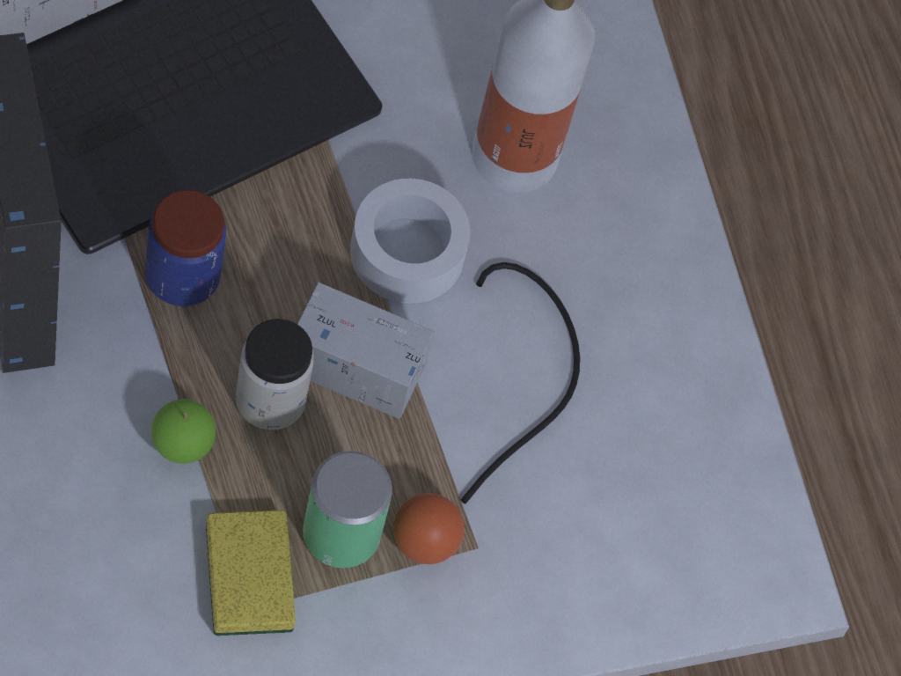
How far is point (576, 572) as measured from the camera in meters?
3.281

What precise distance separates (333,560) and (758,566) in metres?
0.410

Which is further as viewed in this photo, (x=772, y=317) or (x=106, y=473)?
(x=772, y=317)

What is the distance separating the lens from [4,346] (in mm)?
3251

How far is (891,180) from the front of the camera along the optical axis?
4321 mm

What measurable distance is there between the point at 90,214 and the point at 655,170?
571 mm

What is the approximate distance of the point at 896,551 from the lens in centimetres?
409.0

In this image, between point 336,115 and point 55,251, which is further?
point 336,115

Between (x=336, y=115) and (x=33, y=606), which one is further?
(x=336, y=115)

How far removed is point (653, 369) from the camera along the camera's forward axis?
3389mm

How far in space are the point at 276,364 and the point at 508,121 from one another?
0.348 meters

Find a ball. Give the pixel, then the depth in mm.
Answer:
(428,528), 3211 mm

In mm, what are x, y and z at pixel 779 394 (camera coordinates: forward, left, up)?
(4166, -396, -68)

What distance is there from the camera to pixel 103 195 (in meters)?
3.388

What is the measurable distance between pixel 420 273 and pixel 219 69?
31.2 centimetres

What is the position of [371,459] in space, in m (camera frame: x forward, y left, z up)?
(3.185, 0.072, -0.111)

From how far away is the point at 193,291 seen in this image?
3.324m

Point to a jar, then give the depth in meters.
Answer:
(185, 248), 3.257 meters

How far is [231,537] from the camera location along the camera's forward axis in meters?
3.225
